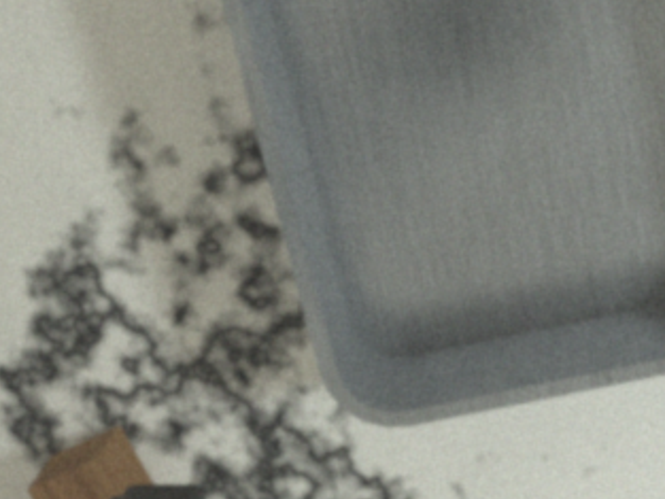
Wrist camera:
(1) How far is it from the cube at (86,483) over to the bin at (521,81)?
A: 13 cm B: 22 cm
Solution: B
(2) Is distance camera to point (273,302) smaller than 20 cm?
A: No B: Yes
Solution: A
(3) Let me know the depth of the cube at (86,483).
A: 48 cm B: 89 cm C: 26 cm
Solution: A
